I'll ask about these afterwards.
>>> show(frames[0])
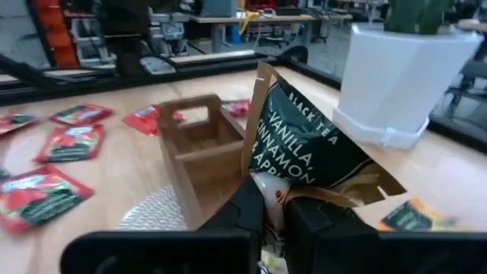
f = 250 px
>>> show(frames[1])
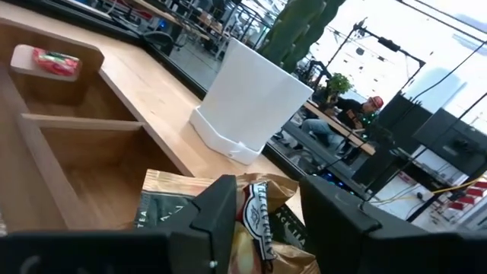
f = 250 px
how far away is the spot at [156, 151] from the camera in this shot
17.5 cm
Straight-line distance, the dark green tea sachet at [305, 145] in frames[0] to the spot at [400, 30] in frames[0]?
30.6 cm
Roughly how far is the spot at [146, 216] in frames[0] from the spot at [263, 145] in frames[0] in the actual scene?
17.7 cm
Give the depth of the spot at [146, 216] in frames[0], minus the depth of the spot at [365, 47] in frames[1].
-273.6 cm
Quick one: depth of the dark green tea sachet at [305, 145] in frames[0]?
7.8 cm
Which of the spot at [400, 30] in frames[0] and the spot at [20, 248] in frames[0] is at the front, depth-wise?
the spot at [20, 248] in frames[0]
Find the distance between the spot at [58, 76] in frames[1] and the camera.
19.4 cm
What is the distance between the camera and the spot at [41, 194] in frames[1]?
11.0 cm
